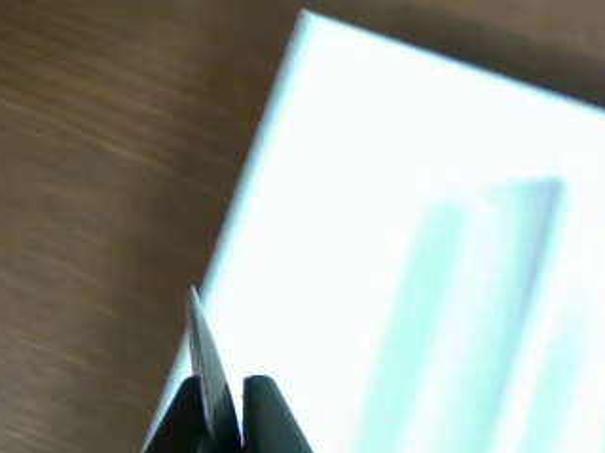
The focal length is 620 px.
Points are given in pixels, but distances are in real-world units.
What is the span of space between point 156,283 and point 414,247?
98 mm

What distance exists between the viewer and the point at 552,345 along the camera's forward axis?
24.1cm

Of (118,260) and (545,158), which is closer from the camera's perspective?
(545,158)

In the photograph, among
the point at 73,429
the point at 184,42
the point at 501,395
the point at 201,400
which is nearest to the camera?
the point at 201,400

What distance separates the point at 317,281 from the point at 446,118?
0.077m

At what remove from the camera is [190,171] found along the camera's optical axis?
0.237 m

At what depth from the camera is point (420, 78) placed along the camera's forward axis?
0.199m

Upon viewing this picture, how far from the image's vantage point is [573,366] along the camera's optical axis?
0.788 ft

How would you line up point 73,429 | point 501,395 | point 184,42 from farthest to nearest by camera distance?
1. point 184,42
2. point 73,429
3. point 501,395

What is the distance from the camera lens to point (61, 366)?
0.221 meters

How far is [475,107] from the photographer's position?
0.651ft

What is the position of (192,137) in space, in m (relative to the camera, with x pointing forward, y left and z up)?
(0.239, 0.044, 0.035)

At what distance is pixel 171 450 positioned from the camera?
2.72 inches

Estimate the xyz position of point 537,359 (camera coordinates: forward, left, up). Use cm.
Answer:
(24.0, -8.5, -4.8)

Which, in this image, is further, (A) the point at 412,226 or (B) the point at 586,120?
(A) the point at 412,226

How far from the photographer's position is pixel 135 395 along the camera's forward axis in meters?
0.222

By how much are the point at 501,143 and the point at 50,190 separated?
0.163 m

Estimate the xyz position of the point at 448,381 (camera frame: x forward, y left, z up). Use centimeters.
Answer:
(20.4, -4.5, -4.9)

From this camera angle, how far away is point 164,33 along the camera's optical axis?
9.60 inches

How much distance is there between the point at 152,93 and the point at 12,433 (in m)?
0.138

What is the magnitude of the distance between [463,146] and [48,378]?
167 mm

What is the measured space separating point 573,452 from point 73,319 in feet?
0.615
